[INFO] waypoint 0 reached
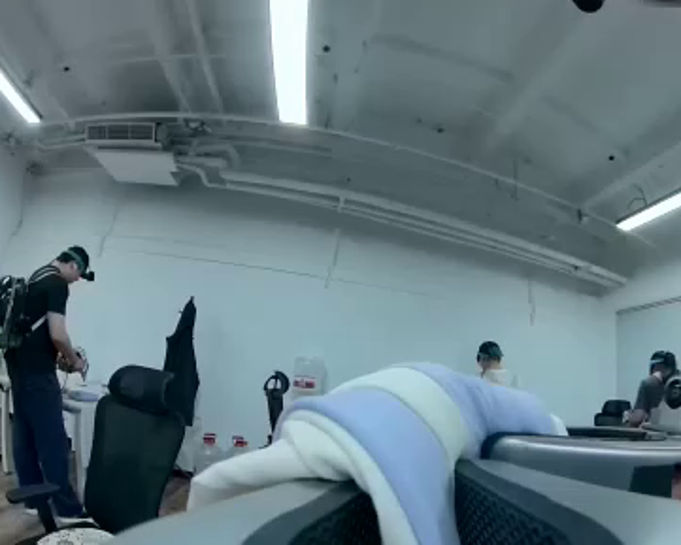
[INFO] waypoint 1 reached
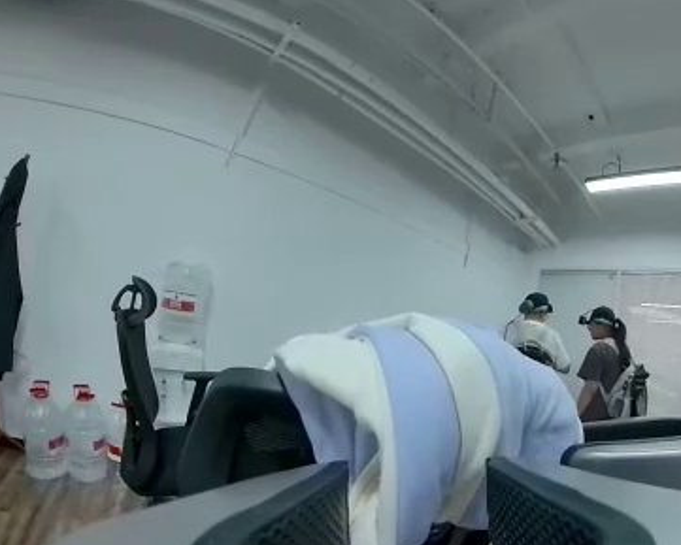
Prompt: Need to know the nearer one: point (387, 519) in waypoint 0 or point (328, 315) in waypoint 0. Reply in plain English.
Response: Point (387, 519) in waypoint 0 is the nearer one.

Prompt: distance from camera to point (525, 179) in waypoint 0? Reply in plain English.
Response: The depth is 2.69 m.

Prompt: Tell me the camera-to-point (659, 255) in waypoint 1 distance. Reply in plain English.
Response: That's 1.85 m.

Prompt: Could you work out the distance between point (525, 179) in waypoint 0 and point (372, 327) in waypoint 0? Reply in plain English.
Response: 2.32 m or so.

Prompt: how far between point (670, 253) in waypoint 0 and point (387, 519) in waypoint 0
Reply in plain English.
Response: It's about 4.02 m.

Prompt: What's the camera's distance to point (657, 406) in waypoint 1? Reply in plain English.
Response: It's roughly 1.47 m from the lens.

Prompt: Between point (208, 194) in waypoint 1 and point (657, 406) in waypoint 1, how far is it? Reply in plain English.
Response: 4.23 m or so.

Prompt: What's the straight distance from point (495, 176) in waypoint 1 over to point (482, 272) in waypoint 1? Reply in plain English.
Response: Straight line: 1.14 m.

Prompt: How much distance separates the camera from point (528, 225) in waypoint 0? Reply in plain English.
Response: I'd say 2.95 m.

